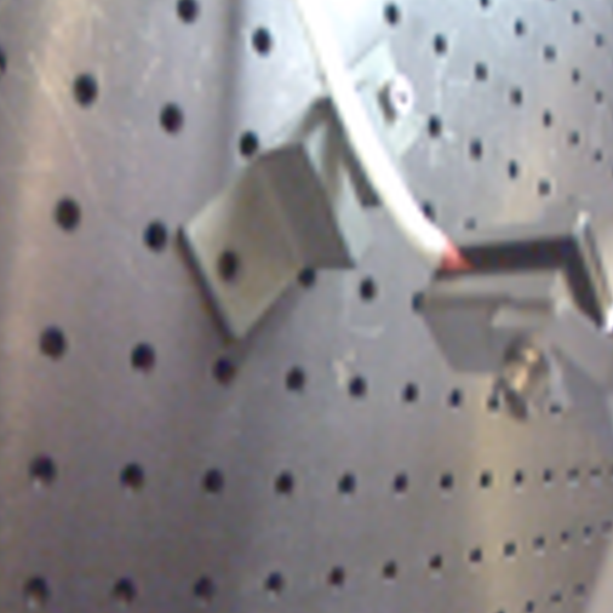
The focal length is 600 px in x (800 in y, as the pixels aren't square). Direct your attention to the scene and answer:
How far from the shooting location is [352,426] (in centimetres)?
20.1

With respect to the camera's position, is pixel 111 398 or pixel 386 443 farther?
pixel 386 443

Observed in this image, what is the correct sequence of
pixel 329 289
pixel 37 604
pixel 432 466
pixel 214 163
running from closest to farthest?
pixel 37 604 → pixel 214 163 → pixel 329 289 → pixel 432 466

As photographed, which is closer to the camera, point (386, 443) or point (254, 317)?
point (254, 317)

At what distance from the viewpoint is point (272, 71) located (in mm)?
177

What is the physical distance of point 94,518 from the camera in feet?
0.50

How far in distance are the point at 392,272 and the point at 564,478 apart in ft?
0.48

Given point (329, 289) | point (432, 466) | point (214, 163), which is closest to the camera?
point (214, 163)

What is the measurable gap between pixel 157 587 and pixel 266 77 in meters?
0.12

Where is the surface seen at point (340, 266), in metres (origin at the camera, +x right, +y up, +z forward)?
(0.010, 0.008, 0.167)

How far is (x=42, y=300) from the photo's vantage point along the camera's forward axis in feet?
0.47

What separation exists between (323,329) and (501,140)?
0.11 m

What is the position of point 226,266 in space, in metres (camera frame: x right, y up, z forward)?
(-0.025, 0.009, 0.186)

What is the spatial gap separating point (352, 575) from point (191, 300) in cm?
9.5

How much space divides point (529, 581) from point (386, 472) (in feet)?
0.38

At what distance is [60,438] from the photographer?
0.477ft

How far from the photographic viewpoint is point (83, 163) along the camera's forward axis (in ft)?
0.48

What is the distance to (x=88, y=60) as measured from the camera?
5.72 inches

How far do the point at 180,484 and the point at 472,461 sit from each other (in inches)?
5.01

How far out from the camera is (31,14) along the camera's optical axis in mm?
136

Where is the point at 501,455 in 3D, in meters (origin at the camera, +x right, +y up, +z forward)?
(0.085, -0.049, 0.250)

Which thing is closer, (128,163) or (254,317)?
(128,163)

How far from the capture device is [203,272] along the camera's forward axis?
0.16 m
